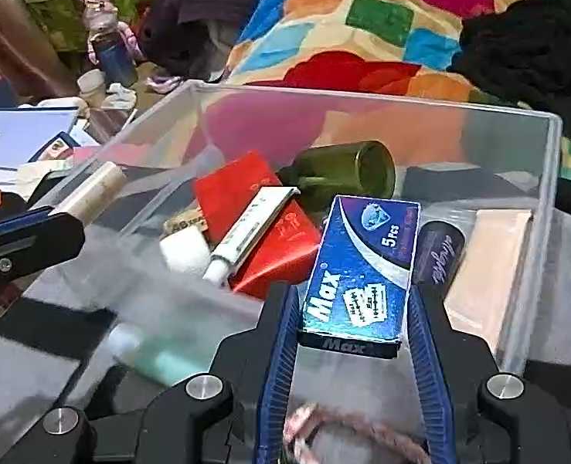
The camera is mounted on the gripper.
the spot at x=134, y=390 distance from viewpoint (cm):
23.9
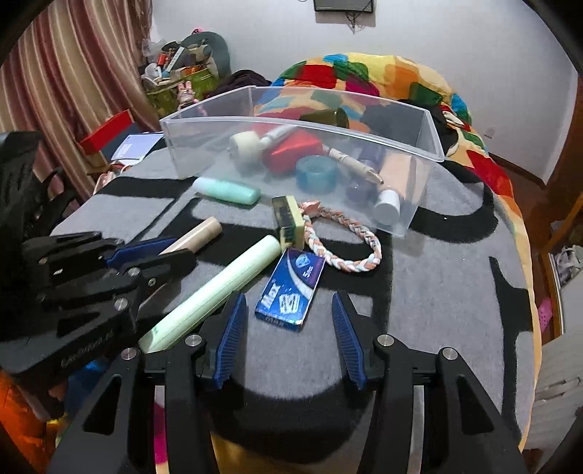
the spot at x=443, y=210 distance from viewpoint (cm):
18.0
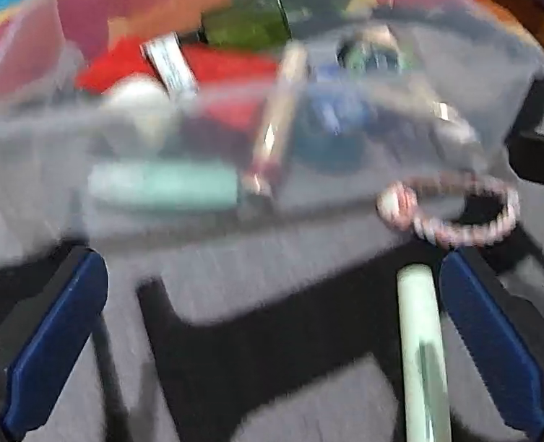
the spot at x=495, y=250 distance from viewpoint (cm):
19.6
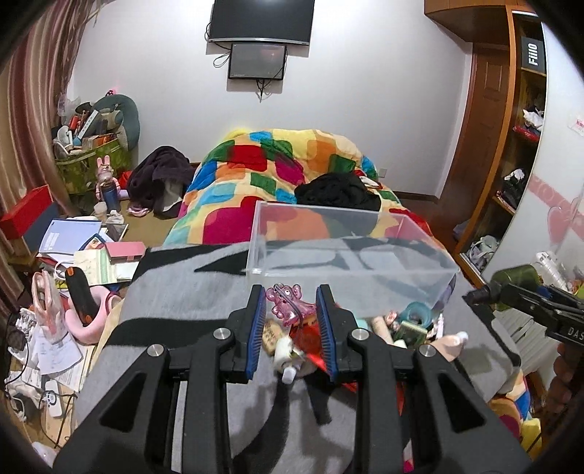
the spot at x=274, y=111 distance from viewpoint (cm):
153.7
